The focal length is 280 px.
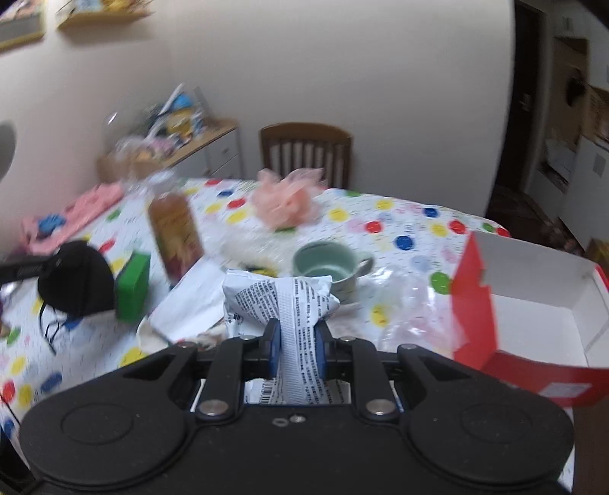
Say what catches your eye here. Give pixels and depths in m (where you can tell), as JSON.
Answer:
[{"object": "green block", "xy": [131, 285], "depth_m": 0.325}, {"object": "crumpled silver printed packet", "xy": [281, 297], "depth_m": 0.151}, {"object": "pink mesh puff", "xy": [285, 201]}, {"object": "pale green mug", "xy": [327, 267], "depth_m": 0.401}]

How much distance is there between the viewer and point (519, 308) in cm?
35.1

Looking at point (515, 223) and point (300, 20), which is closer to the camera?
point (300, 20)

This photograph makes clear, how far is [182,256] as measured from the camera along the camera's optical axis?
14.82 inches

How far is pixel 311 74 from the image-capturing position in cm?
103.8

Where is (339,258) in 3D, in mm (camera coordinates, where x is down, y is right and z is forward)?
(-1, 56, 388)

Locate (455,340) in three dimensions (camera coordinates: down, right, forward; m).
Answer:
(0.103, 0.202, 0.314)

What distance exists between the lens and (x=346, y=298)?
0.35 meters

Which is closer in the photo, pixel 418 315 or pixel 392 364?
pixel 392 364

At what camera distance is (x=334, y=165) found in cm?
121.0

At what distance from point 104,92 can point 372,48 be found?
43.26 inches

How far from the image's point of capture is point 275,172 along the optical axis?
4.446 ft

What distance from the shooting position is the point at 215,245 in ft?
1.69

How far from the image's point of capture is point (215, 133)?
1.15m

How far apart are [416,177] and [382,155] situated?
193 millimetres

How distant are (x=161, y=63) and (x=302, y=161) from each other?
0.89 m

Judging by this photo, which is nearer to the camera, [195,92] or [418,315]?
[418,315]

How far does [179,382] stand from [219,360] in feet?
0.05
